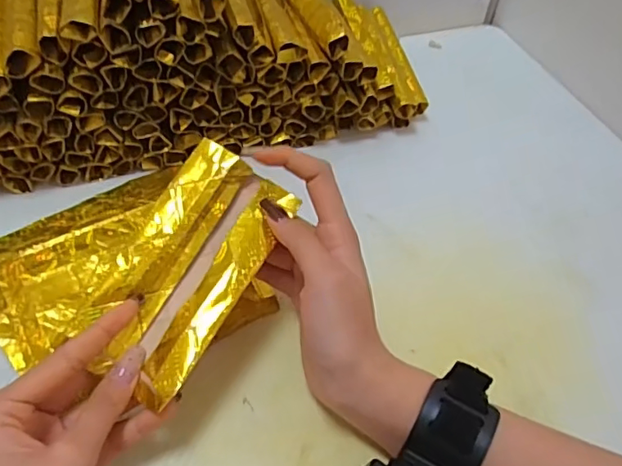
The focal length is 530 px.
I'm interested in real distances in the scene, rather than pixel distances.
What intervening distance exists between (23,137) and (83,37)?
9.0 cm

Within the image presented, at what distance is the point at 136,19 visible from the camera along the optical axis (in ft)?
1.133

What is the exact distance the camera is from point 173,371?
27.8cm

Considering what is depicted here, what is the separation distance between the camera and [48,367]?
25.9 centimetres

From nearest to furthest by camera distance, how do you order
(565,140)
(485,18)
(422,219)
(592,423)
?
1. (592,423)
2. (422,219)
3. (565,140)
4. (485,18)

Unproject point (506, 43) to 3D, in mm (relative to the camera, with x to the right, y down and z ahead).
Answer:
(220, -214, 608)

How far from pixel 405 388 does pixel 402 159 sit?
256 mm

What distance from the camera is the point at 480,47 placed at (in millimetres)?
598

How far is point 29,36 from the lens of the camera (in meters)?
0.347

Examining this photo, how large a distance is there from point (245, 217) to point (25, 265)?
151 mm

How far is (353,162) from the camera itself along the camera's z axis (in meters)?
0.473

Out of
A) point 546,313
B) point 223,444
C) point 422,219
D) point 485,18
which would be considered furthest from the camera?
point 485,18

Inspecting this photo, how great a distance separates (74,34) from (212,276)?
0.182 m

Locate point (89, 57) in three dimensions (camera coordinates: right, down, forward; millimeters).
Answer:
(-151, -120, 357)

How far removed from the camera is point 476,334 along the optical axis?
0.381 m

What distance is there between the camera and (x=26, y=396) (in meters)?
0.253

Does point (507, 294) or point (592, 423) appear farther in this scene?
point (507, 294)

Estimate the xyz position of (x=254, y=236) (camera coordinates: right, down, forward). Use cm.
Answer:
(-3.3, 0.2, 31.1)

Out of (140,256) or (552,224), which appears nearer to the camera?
(140,256)

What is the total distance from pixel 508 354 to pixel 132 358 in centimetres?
24.6

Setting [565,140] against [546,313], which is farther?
[565,140]

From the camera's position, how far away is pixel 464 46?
1.961 ft
